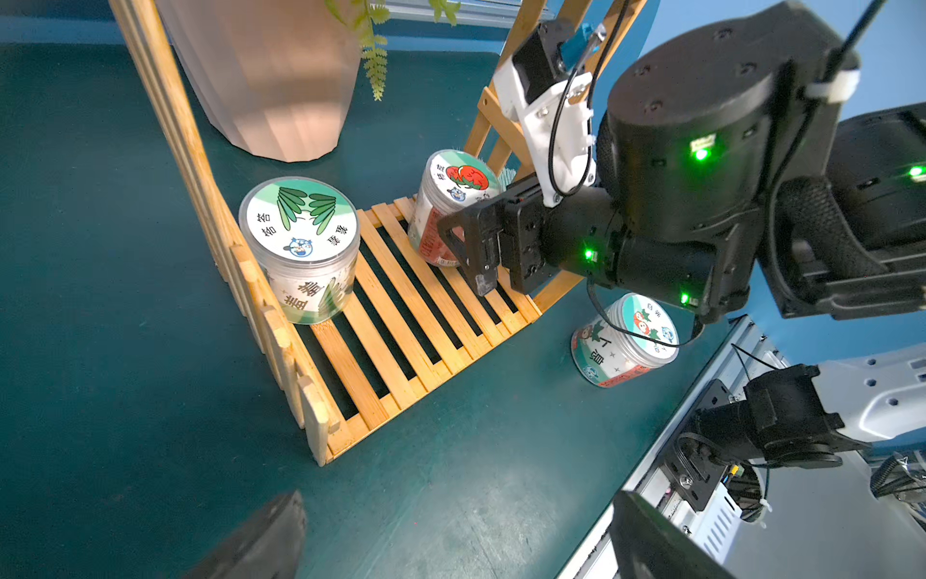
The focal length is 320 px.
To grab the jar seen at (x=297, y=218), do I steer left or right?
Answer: Left
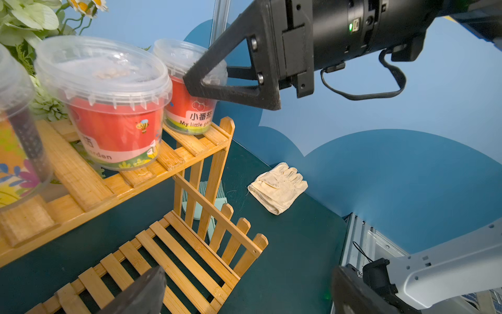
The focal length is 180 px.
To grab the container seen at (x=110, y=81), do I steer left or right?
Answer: Left
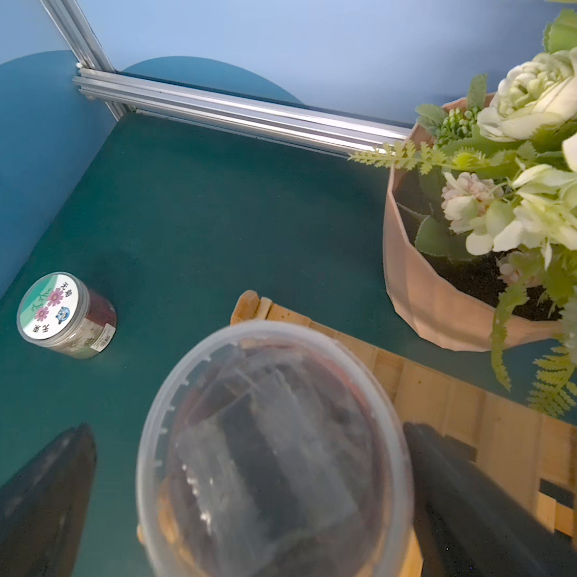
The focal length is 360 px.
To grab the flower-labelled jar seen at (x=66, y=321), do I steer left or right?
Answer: Left
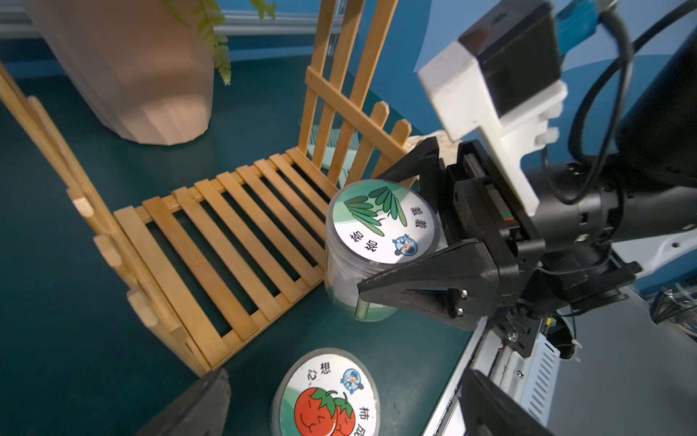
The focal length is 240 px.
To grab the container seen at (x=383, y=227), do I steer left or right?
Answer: Right
